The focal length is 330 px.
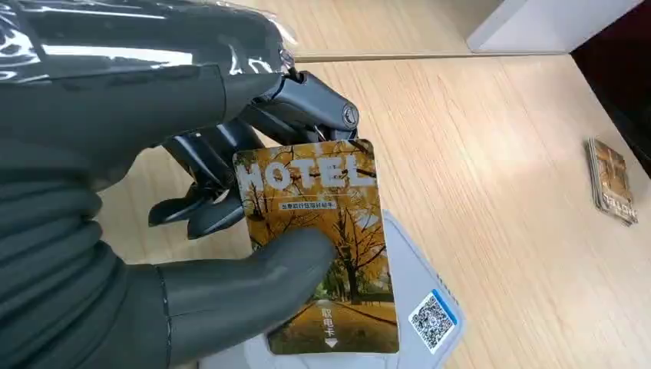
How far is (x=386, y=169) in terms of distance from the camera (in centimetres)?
21.9
